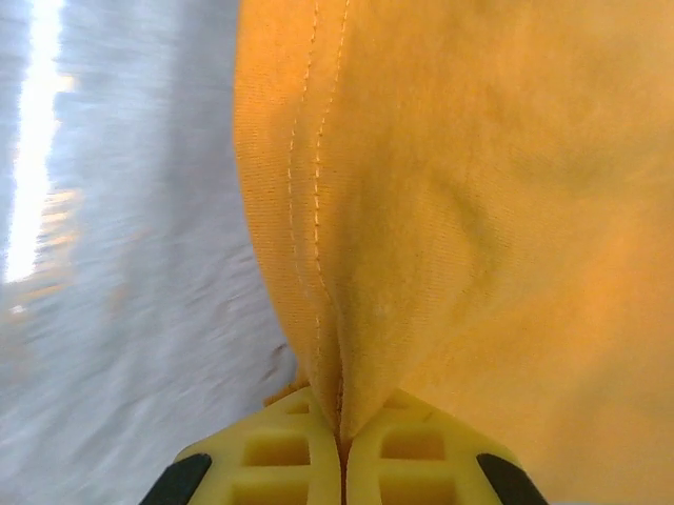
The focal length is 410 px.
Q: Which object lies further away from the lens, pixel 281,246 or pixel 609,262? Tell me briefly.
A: That's pixel 609,262.
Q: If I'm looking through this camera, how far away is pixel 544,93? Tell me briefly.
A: It's about 12.2 cm away.
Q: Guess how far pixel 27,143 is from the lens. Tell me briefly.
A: 9.4 cm, roughly.
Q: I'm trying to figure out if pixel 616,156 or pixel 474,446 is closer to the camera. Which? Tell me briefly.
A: Pixel 474,446 sits closer.
